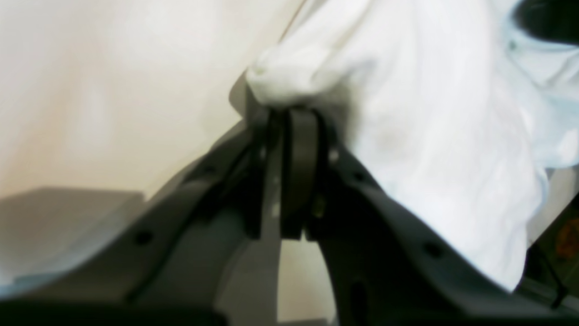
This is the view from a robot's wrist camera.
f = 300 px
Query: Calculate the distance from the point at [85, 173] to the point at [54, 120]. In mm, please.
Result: Estimated: 19 millimeters.
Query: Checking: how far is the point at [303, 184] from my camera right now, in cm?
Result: Close to 9.6 centimeters.
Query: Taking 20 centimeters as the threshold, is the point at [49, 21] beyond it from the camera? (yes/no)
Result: No.
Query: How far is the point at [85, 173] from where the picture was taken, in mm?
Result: Around 102 millimeters.
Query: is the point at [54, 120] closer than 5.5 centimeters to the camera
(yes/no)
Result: No.
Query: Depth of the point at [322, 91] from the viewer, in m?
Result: Depth: 0.110 meters.
